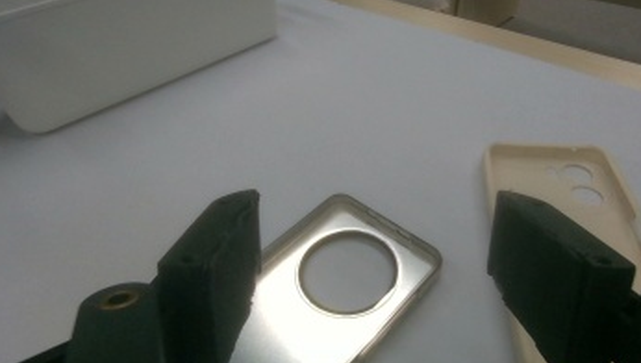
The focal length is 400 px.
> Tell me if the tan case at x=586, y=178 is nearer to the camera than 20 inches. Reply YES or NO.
YES
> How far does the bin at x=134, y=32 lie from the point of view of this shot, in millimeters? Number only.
346
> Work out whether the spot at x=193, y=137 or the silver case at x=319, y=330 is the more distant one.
spot at x=193, y=137
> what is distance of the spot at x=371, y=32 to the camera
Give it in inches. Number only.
17.7
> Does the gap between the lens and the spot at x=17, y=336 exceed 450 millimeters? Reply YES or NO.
NO
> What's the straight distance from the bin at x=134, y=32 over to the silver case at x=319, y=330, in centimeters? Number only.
29.3
